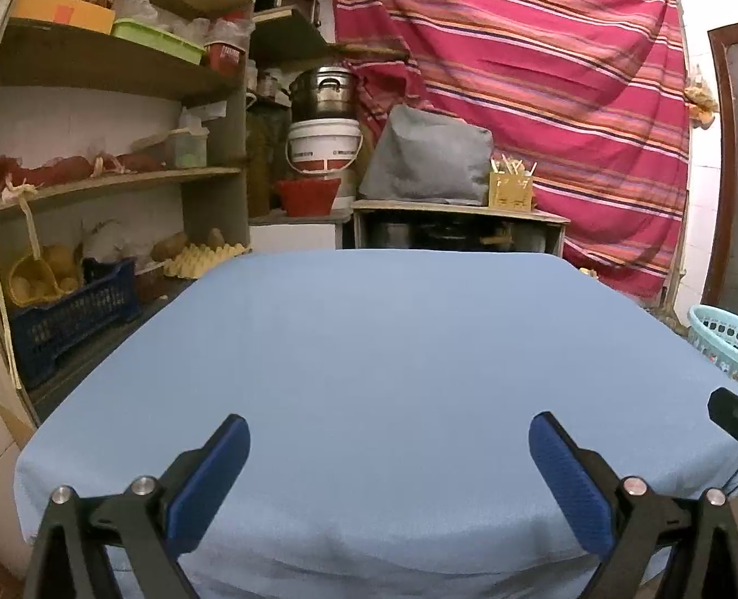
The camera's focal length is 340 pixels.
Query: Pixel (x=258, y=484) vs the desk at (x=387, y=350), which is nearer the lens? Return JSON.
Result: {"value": "pixel (x=258, y=484)"}
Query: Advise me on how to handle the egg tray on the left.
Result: Lift it gently with support from below and keep it level, since the tray is flimsy and anything in it could break.
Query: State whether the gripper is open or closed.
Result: Wide open
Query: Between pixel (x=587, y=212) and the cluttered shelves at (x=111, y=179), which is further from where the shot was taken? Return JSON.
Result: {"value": "pixel (x=587, y=212)"}
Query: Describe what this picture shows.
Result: Two gripper fingers with blue pads reach over an empty table covered in a light blue cloth, with cluttered shelves, stacked containers and a striped curtain behind it.
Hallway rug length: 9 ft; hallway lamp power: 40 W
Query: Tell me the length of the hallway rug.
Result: The hallway rug is 9 ft long.
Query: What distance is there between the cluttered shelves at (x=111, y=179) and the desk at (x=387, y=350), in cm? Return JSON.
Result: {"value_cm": 61.0}
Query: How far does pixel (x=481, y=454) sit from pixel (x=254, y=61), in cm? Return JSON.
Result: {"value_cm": 161.7}
